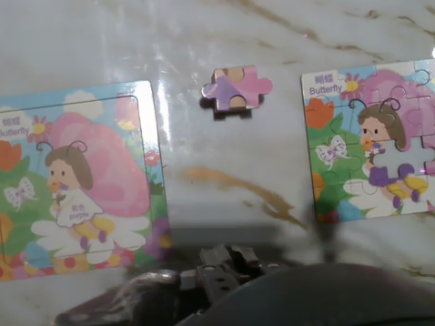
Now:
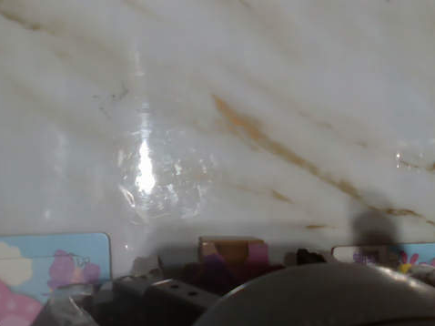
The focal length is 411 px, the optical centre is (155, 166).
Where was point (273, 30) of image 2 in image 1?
out of view
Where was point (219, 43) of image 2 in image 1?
out of view
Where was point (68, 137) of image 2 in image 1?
[116, 16]
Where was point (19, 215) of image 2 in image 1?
[89, 73]
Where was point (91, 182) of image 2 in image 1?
[135, 46]
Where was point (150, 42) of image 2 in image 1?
out of view
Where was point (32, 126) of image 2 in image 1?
[90, 10]
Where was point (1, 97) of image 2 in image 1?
out of view
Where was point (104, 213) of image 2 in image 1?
[146, 67]
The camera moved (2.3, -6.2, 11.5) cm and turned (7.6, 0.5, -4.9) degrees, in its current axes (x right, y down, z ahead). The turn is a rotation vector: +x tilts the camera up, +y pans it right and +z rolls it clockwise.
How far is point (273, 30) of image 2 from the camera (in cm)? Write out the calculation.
Match in image 1: out of view, so can't triangulate
Depth by eye: about 23.9 cm
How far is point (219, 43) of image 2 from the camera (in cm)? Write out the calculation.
Match in image 1: out of view, so can't triangulate
Depth by eye: about 23.8 cm
